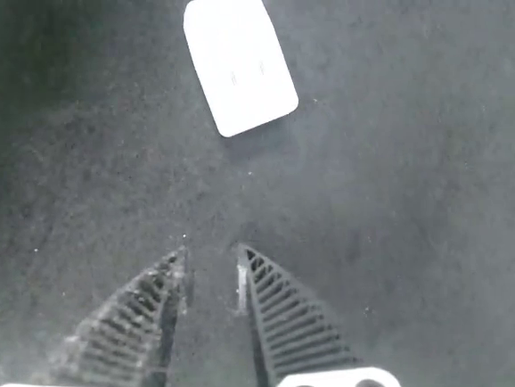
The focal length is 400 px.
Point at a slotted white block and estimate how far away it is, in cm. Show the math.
Position in the image: (241, 67)
Edges: (197, 73), (279, 43)
Apparent size = sqrt((279 - 197)^2 + (73 - 43)^2) = 87 px
True size ≈ 3.3 cm
Depth = focal length * true size / apparent size = 400 * 3.3 / 87 = 15.2 cm
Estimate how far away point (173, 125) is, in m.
0.169
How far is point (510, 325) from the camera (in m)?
0.213
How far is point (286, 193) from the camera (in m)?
0.181
